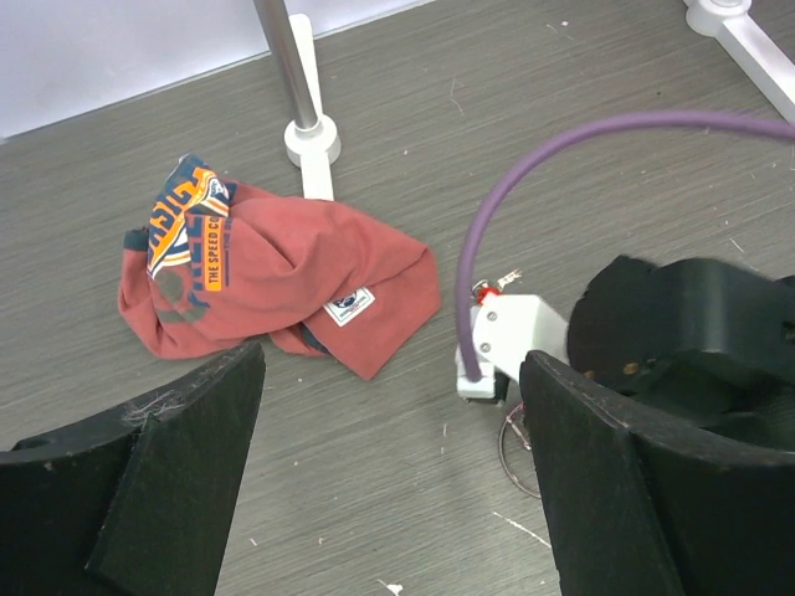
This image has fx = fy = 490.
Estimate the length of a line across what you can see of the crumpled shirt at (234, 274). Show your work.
Actual size ≈ 27.4 cm
Opposite edges: (125, 240), (414, 332)
Apparent size = sqrt((414 - 125)^2 + (332 - 240)^2) = 303 px
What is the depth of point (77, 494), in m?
0.064
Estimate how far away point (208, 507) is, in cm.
10.7
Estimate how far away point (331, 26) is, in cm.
61.2
